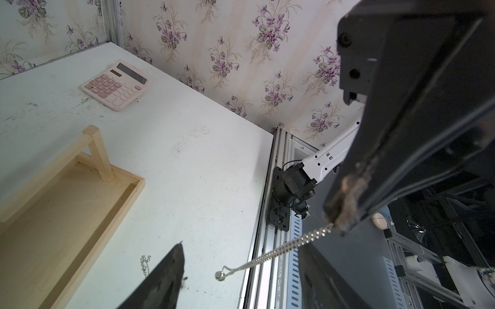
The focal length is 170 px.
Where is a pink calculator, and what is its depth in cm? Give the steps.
Location: (121, 85)
Endpoints: (97, 99), (140, 71)
Apparent size = sqrt((140 - 97)^2 + (99 - 71)^2) = 51 px
True size: about 14.9 cm
Distance from the camera = focal length * true size / apparent size = 170 * 14.9 / 51 = 49.7 cm
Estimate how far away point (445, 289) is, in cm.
59.5
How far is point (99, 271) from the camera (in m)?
0.301
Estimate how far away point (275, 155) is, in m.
0.656
